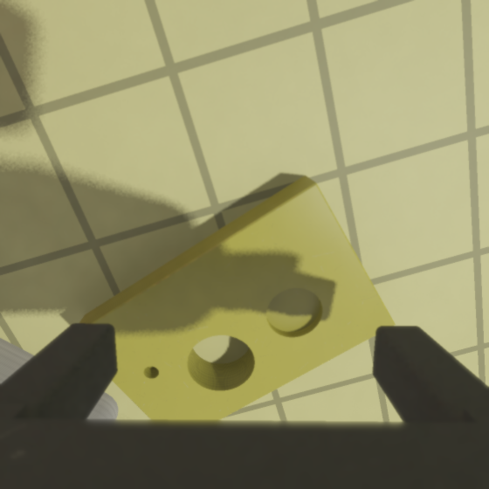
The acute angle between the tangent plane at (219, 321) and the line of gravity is 90°.
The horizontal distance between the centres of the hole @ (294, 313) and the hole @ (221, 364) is 3.5 cm.
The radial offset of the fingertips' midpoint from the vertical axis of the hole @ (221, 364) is 2.7 cm.
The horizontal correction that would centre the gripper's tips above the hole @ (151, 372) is 4.5 cm.
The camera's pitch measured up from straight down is 20°.
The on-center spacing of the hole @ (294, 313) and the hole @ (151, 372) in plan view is 6.0 cm.
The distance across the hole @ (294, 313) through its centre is 2.1 cm.
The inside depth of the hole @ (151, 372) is 0.6 cm.
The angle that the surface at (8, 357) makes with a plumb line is 0°.
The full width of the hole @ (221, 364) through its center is 2.7 cm.
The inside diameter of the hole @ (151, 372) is 0.6 cm.
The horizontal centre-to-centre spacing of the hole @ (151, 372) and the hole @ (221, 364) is 2.7 cm.
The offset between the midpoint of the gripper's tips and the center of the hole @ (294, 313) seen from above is 2.1 cm.
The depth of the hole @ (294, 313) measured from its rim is 0.4 cm.
